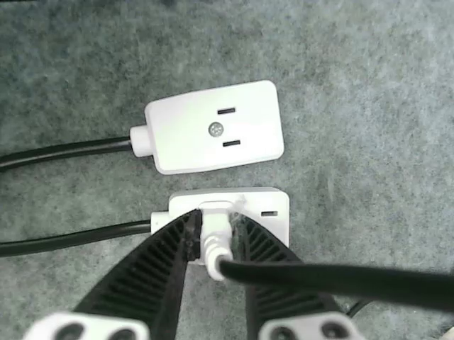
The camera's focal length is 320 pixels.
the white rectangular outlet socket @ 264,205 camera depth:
13.6 cm
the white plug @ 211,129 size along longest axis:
6.4 cm
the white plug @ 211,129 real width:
3.3 cm
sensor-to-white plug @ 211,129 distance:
13.3 cm
